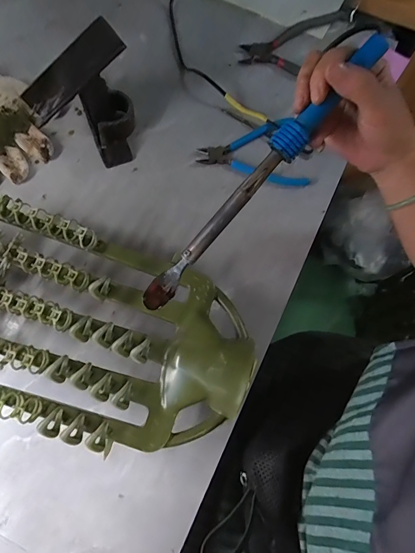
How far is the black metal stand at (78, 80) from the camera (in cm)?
43.4
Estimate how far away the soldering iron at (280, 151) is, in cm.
30.6
